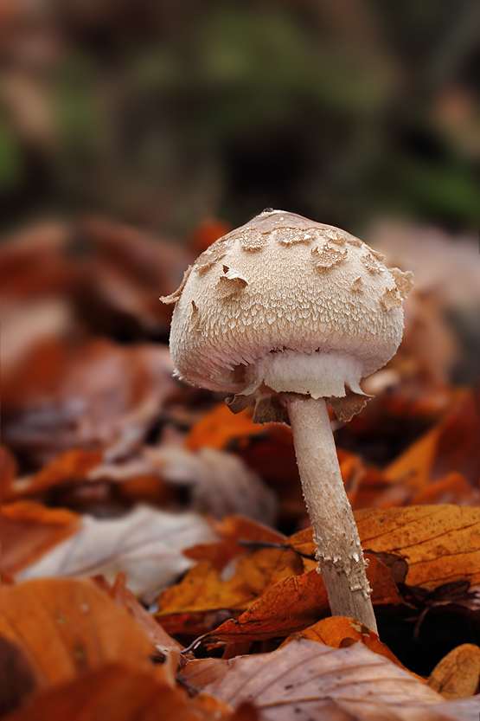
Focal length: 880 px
Of the mushroom near 296,357 and the dry leaf near 321,684, the one with the larger depth is the mushroom.
The breadth of the mushroom near 296,357 is about 6.0 cm.
Lengthwise, the fibrous stalk near 330,510 comes in at around 6.6 cm.
The distance separating the fibrous stalk near 330,510 and the dry leaf near 321,684 is roughly 5.5 cm.
Taking its longest dimension, the mushroom near 296,357 measures about 11.3 cm.
